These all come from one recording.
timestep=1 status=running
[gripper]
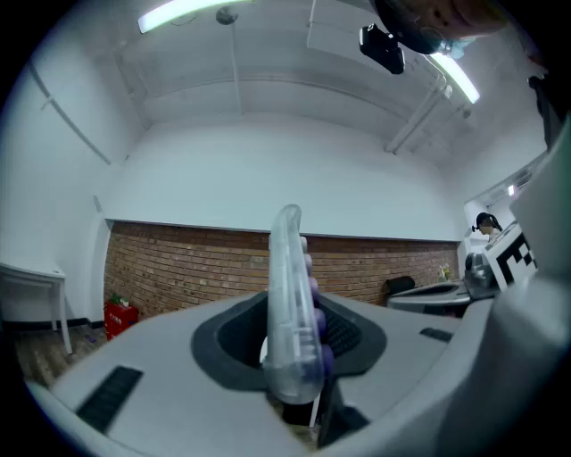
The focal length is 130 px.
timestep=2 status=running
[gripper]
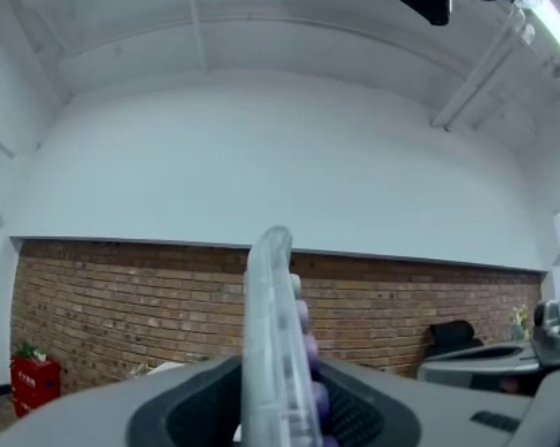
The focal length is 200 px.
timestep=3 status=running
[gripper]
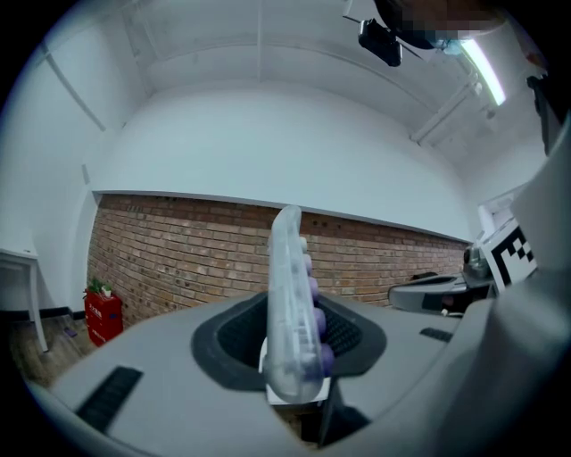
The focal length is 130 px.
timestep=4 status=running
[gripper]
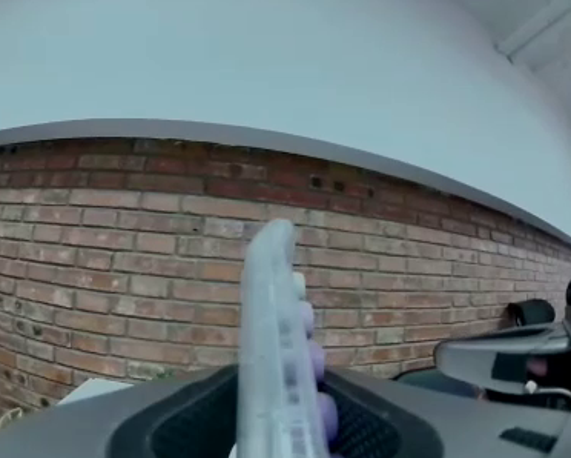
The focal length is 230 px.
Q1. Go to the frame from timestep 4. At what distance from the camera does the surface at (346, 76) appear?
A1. Around 0.640 m.

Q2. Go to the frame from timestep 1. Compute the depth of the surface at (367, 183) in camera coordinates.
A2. Around 1.295 m.

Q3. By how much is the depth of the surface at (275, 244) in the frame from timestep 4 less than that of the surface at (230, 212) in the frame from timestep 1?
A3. 0.915 m.

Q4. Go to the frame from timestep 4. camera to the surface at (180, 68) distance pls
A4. Around 0.522 m.

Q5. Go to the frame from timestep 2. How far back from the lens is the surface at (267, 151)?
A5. Around 1.265 m.

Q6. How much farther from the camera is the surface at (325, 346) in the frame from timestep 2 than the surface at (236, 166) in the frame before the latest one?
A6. 0.181 m.

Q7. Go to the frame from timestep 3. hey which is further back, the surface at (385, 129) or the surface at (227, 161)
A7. The surface at (385, 129).

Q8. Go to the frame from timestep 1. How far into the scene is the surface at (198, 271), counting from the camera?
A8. Around 1.005 m.

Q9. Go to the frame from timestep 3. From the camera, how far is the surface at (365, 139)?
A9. Around 1.025 m.

